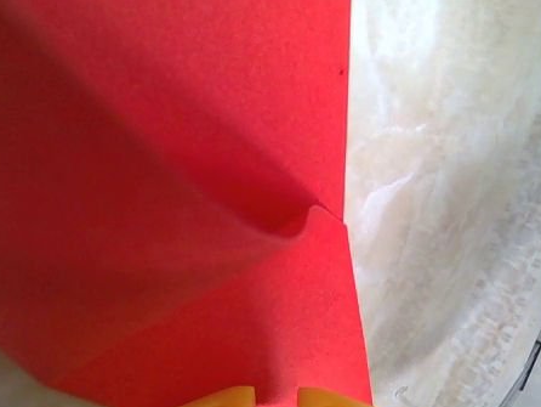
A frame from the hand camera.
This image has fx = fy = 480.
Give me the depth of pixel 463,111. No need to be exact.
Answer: 0.13 metres
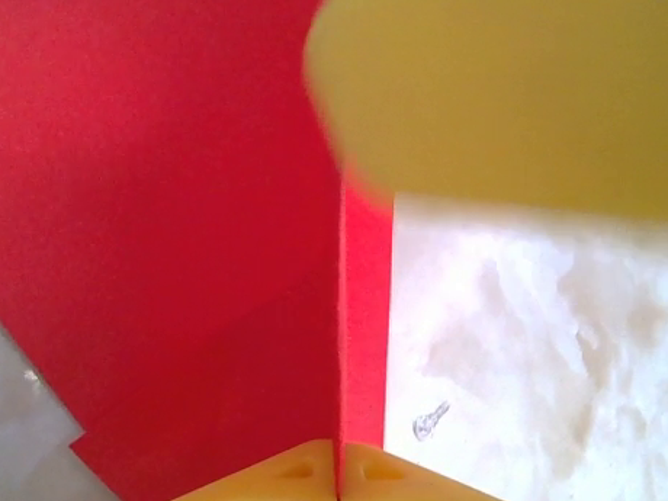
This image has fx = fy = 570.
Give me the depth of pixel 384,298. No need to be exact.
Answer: 0.14 metres
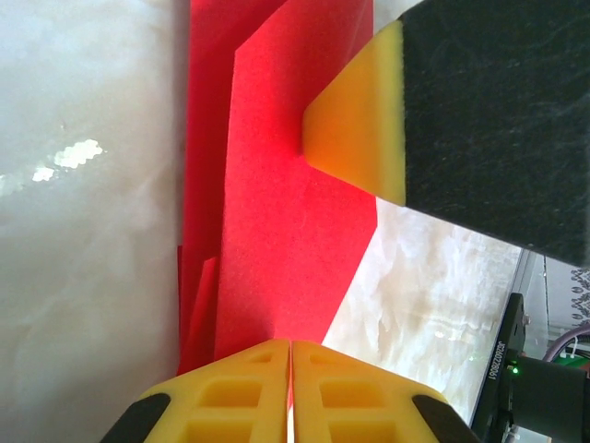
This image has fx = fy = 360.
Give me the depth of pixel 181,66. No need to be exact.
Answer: 0.09 metres
